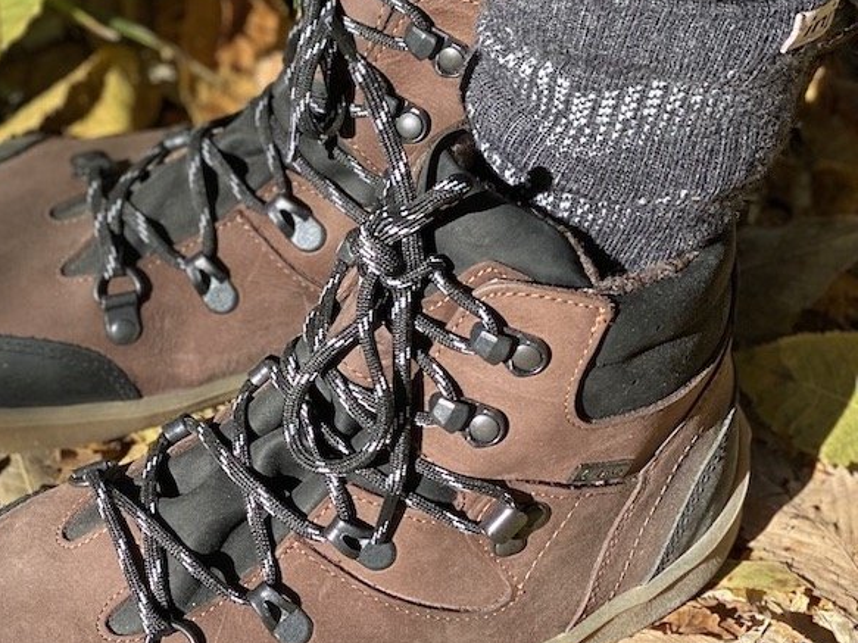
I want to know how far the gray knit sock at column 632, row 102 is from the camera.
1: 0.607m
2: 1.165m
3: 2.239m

1

